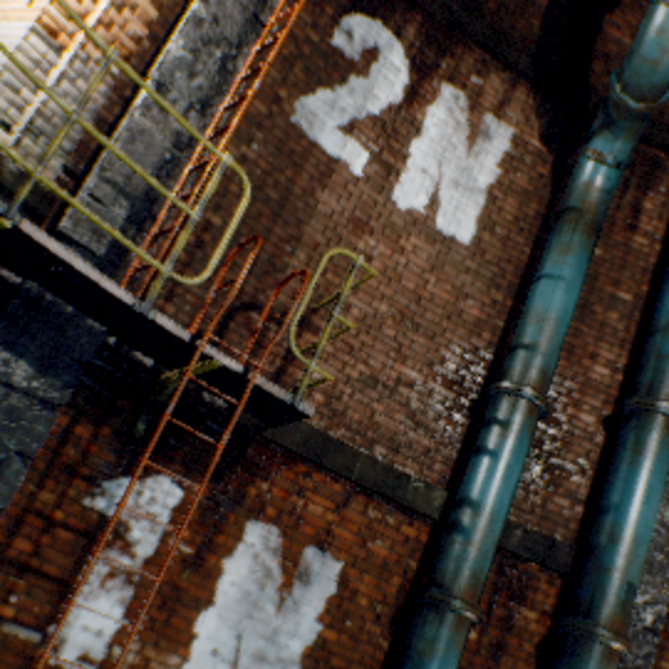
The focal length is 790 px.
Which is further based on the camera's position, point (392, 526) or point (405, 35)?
point (405, 35)

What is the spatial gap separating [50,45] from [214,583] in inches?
170

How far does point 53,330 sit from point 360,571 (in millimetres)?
3210

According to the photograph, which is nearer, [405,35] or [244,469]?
[244,469]

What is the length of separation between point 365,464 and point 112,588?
234 centimetres

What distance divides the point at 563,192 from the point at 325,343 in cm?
367

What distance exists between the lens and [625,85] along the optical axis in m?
7.37

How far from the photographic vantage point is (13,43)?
20.2ft

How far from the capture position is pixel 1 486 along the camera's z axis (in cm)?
557

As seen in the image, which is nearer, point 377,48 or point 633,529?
point 633,529

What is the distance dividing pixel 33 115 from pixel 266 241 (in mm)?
2114

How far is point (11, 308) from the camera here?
226 inches

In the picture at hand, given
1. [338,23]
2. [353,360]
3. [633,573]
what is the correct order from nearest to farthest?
[633,573]
[353,360]
[338,23]

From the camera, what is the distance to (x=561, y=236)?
7826mm

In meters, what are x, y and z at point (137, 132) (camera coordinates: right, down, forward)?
(-1.51, -1.54, 6.47)

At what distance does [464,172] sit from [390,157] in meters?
0.86

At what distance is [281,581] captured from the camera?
6589 mm

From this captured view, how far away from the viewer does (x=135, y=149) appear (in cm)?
644

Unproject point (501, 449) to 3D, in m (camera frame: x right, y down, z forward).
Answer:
(1.49, 1.03, 6.86)

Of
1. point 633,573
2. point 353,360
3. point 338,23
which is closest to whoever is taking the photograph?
point 633,573

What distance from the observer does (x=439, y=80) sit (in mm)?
8578

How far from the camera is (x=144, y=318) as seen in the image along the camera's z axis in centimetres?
560

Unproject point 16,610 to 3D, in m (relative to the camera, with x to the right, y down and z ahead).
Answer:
(-2.26, 1.99, 5.68)
